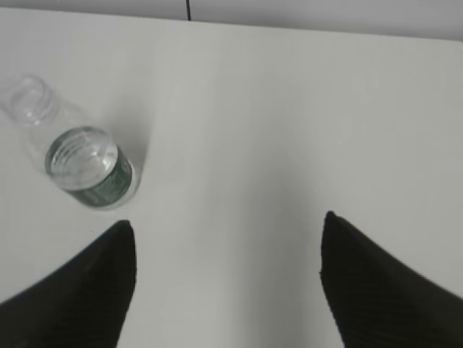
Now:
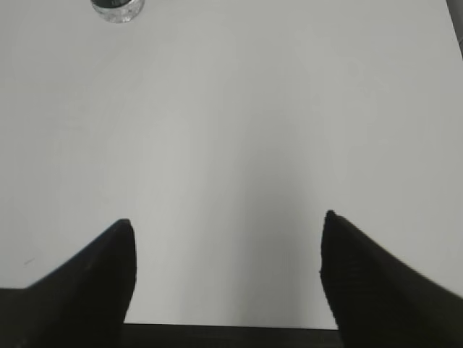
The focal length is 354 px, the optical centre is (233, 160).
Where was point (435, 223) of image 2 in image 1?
out of view
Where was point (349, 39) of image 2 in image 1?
[390, 215]
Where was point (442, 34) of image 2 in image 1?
out of view
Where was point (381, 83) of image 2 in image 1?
hidden
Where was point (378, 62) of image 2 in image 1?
[425, 252]
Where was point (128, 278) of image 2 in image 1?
on the gripper
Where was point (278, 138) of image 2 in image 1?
out of view
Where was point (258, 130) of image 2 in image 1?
out of view
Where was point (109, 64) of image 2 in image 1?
hidden
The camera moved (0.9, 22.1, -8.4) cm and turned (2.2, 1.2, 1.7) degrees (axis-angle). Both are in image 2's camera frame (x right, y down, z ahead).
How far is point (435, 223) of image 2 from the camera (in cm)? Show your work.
Match in image 1: out of view, so can't triangulate
Depth by eye ≈ 36.1 cm
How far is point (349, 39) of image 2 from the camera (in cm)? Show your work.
Match in image 1: (390, 215)
Lens distortion: small
Corrected for the turn = (390, 215) rotated by (-2.2, -1.2, -1.7) degrees = (384, 224)
Disparity in y = 224 - 39 = 185 px
Pixels from centre = 224 - 160 = 64 px
Depth = (focal length * move down - pixels from centre * move ahead) / disparity = (354 * 22.1 - 64 * (-8.4)) / 185 = (7823.4 - (-537.6)) / 185 = 8361 / 185 = 45.2 cm
